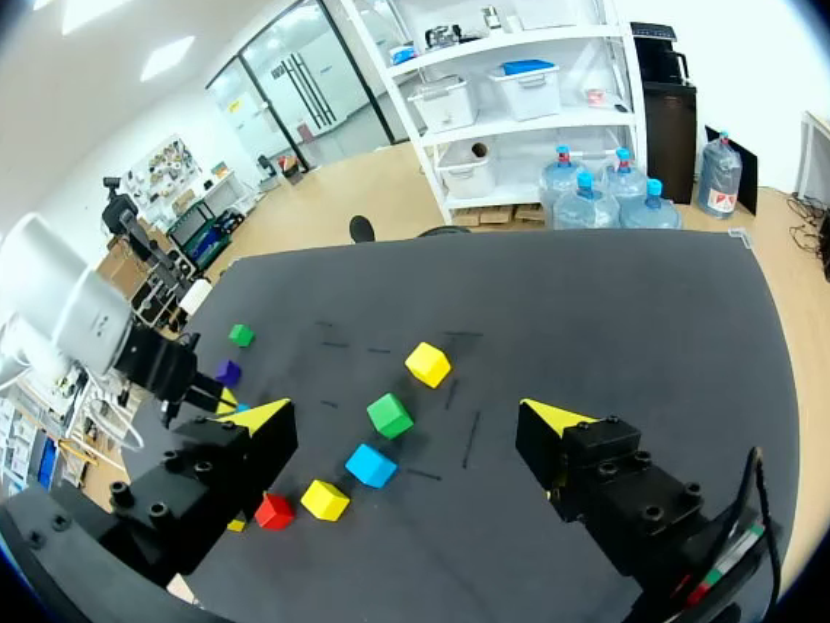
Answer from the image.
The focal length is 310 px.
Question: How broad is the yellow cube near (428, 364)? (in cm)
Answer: 4.2 centimeters

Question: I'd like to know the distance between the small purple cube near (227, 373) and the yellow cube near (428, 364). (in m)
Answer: 0.345 meters

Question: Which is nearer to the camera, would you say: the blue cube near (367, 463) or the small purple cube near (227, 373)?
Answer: the blue cube

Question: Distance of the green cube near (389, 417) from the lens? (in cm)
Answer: 27.5 centimeters

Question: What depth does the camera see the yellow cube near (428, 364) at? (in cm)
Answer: 29.8 centimeters

